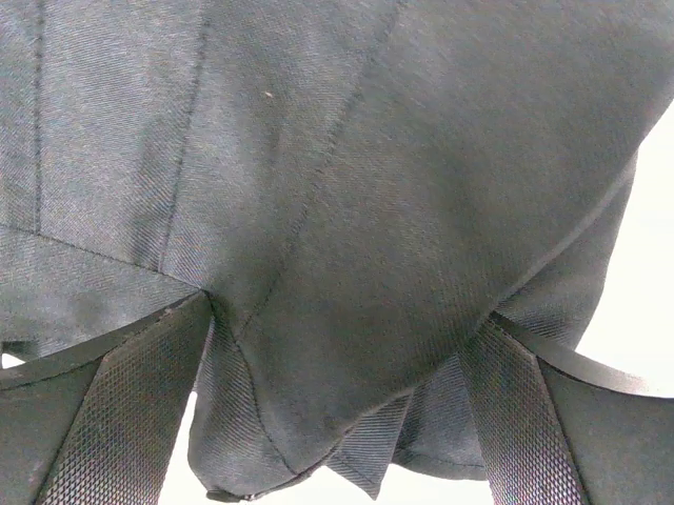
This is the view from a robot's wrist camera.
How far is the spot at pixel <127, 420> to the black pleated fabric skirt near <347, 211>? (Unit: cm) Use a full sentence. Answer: The estimated distance from the black pleated fabric skirt near <347, 211> to the spot at pixel <127, 420> is 7.3 centimetres.
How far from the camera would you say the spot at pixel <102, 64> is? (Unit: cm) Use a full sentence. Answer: The depth of the spot at pixel <102, 64> is 11.4 centimetres.
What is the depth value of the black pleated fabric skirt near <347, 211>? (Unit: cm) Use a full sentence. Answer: In camera coordinates, the black pleated fabric skirt near <347, 211> has a depth of 11.3 centimetres.
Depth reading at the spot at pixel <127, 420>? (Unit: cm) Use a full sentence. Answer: In camera coordinates, the spot at pixel <127, 420> has a depth of 9.4 centimetres.
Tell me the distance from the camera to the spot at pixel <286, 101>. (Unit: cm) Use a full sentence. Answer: By my estimate, the spot at pixel <286, 101> is 11.2 centimetres from the camera.
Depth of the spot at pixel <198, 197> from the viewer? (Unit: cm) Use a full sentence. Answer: The spot at pixel <198, 197> has a depth from the camera of 12.1 centimetres.
